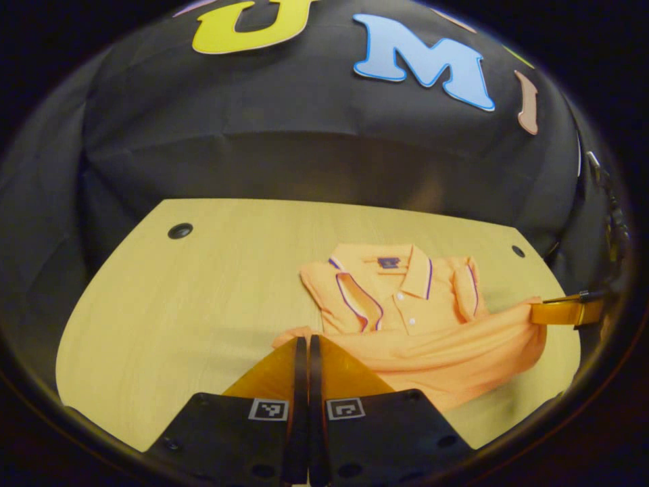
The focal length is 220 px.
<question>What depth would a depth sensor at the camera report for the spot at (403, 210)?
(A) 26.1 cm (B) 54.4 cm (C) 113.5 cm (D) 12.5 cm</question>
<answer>B</answer>
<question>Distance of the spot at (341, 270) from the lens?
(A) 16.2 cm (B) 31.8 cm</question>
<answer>B</answer>
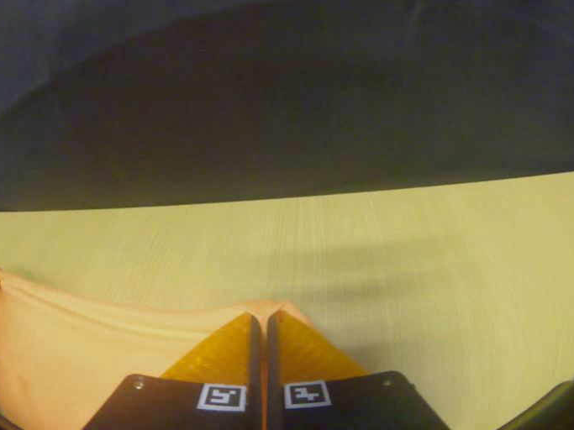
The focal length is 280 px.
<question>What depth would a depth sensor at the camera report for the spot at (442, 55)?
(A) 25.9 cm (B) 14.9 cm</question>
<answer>B</answer>
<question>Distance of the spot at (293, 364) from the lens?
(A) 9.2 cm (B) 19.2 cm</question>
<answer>A</answer>
